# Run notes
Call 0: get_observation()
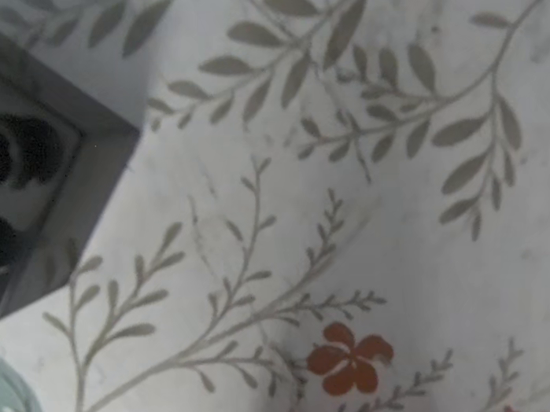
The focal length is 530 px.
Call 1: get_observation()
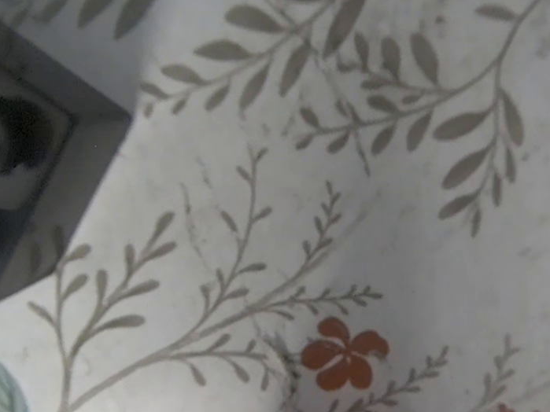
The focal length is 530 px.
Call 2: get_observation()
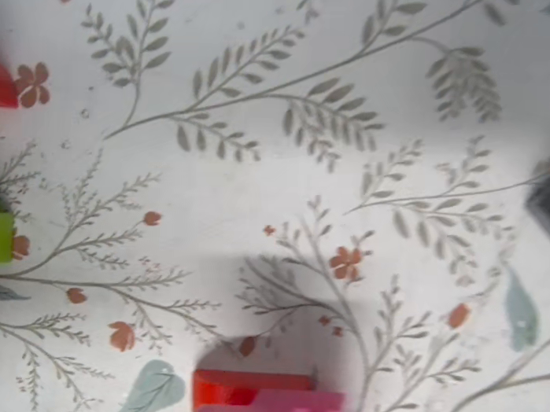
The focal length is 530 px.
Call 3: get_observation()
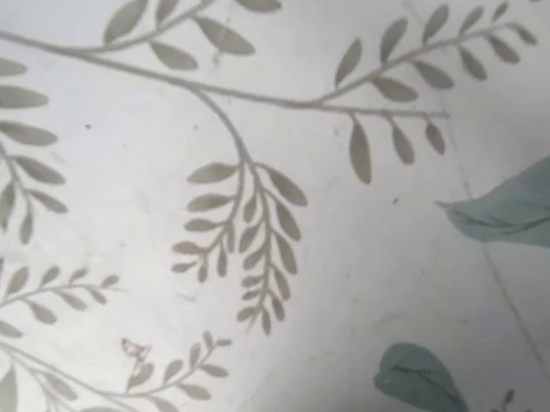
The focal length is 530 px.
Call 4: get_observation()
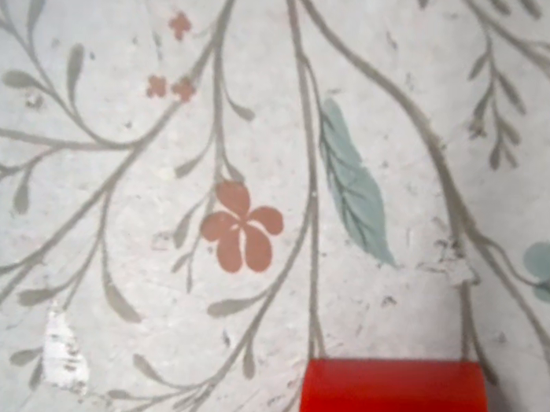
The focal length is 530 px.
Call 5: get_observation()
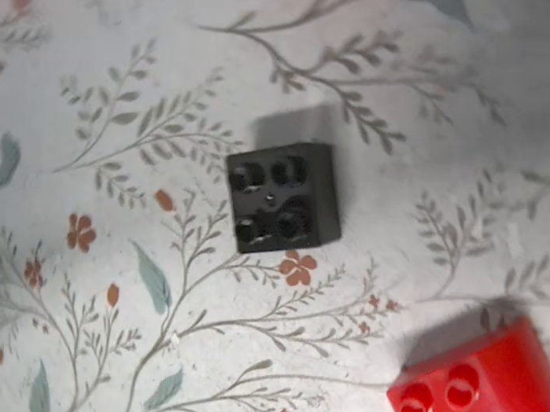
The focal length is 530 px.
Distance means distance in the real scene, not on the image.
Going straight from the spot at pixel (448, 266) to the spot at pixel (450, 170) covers 0.03 meters.
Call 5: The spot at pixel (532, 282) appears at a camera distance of 0.16 meters.
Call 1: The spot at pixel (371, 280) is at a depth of 0.09 meters.
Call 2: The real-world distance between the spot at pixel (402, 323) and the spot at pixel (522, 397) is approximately 0.05 meters.
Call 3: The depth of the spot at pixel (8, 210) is 0.11 meters.
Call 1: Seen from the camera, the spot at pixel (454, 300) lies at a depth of 0.09 meters.
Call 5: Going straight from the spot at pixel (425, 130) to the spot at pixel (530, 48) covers 0.04 meters.
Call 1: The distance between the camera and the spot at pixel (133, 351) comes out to 0.10 meters.
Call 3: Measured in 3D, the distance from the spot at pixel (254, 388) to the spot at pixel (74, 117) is 0.06 meters.
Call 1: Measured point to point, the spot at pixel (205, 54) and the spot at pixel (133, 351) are 0.05 meters apart.
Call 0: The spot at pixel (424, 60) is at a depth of 0.09 meters.
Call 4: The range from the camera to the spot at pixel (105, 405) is 0.11 meters.
